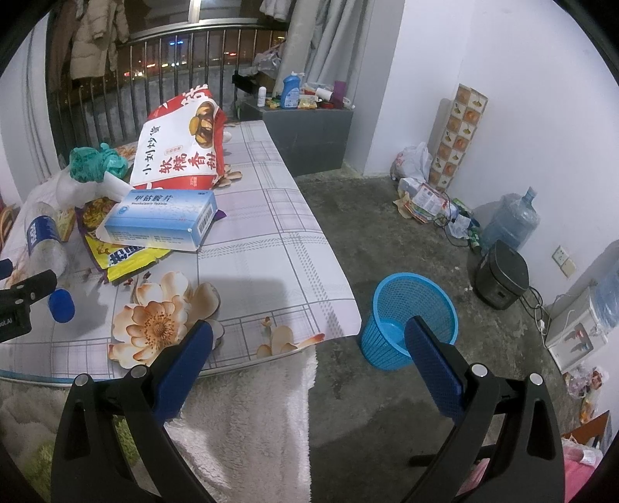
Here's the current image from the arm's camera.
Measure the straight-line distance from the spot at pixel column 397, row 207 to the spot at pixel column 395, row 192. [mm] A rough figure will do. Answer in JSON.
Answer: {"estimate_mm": 177}
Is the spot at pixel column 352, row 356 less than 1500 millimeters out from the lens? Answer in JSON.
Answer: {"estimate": true}
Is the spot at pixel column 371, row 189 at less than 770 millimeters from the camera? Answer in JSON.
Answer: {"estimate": false}
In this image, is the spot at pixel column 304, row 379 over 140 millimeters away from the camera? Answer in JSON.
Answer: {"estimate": true}
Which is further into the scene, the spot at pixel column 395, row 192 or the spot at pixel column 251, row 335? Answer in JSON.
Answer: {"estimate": "spot at pixel column 395, row 192"}
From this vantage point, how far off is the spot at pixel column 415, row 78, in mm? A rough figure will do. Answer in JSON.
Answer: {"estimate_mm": 1002}
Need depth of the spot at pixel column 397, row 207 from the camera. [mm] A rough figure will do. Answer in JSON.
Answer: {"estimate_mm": 1245}
